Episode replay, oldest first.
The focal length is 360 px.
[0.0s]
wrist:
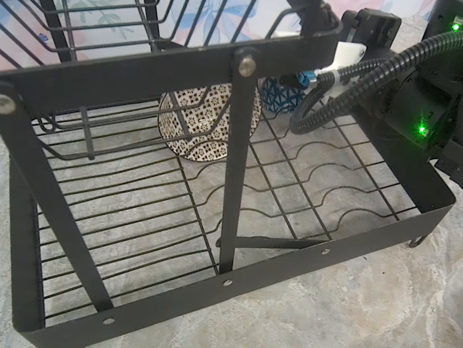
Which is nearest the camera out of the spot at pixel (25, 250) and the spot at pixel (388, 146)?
the spot at pixel (25, 250)
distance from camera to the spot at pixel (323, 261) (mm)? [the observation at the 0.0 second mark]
336 millimetres
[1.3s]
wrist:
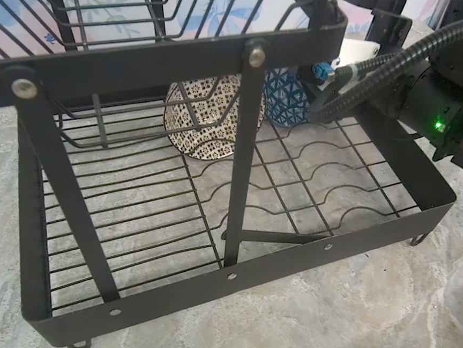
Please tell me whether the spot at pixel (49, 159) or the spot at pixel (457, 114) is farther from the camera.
the spot at pixel (457, 114)
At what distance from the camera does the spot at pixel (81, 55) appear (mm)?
154 millimetres
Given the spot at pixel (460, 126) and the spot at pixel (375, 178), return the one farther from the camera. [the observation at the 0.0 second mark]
the spot at pixel (375, 178)
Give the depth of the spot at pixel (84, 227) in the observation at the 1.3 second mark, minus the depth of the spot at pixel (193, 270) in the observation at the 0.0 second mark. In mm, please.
-147 millimetres
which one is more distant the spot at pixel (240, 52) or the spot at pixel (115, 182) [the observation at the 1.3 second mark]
the spot at pixel (115, 182)
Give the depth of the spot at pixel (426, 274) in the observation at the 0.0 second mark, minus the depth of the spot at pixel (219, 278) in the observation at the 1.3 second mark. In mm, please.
67 millimetres
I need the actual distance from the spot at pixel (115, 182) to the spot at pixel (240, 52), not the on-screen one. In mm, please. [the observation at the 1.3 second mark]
298 millimetres
